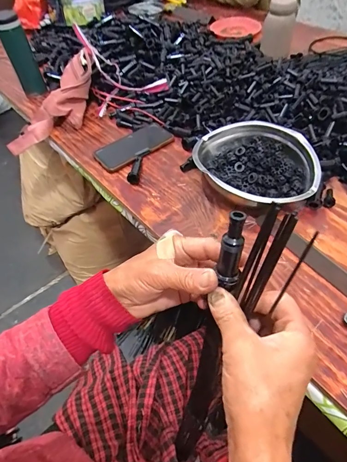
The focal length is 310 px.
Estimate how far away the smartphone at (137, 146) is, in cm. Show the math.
Edge pixels: (99, 163), (166, 130)
True size parallel to the image plane ≈ 15.6 cm
Size in the image = √((166 - 99)² + (163 - 130)²) = 75 px
Depth = focal length × true size / size in the image = 310 × 15.6 / 75 = 64.5 cm
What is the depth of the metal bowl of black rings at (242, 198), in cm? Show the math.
Edge pixels: (195, 164), (320, 164)
True size parallel to the image plane ≈ 22.1 cm
Size in the image = 320 - 195 = 125 px
Depth = focal length × true size / size in the image = 310 × 22.1 / 125 = 54.8 cm
